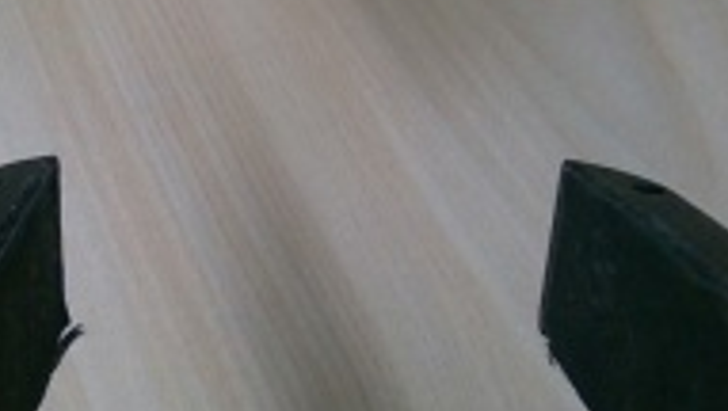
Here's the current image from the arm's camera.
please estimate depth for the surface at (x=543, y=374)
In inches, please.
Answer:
approximately 6.8 inches
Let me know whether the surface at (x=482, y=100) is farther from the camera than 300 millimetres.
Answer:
no
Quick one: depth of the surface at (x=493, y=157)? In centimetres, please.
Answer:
approximately 18.4 centimetres
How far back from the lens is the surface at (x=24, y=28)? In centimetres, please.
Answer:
approximately 18.6 centimetres
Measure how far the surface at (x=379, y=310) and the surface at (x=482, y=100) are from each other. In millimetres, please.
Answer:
approximately 52 millimetres
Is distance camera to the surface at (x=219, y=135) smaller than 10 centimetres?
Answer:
no
